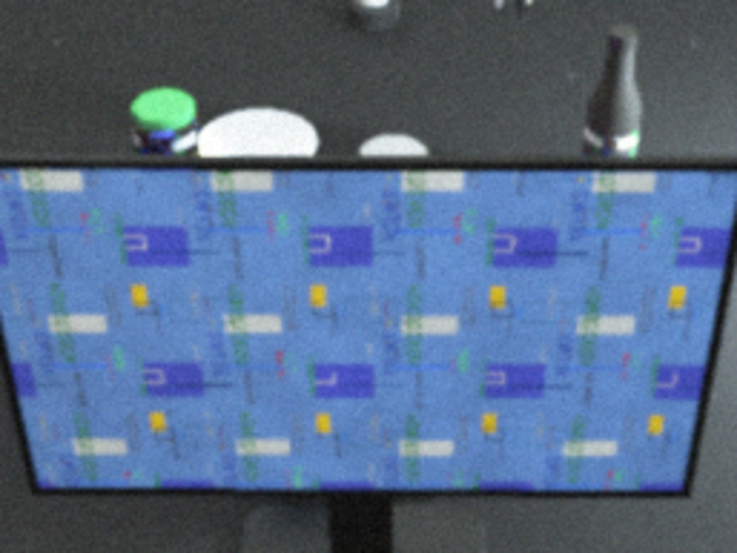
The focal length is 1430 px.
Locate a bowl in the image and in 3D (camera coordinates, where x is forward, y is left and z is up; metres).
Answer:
(259, 136), at (1.797, 0.136, 0.176)

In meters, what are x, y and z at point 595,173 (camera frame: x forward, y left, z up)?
(0.971, -0.154, 0.070)

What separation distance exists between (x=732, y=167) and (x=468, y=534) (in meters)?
0.47

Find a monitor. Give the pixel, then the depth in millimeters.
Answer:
(359, 356), 1081 millimeters

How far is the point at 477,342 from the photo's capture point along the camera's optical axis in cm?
107.0

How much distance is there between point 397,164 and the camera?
0.97m

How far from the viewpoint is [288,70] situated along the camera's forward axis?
193.2cm

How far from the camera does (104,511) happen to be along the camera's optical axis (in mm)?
1327

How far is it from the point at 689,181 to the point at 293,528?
1.709 feet

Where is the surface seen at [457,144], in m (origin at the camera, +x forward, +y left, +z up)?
(1.790, -0.111, 0.165)

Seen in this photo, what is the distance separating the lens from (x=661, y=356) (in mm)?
1076

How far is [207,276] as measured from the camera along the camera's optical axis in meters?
1.03

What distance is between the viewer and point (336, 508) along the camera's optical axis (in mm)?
1204

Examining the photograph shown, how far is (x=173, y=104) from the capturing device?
1.59m
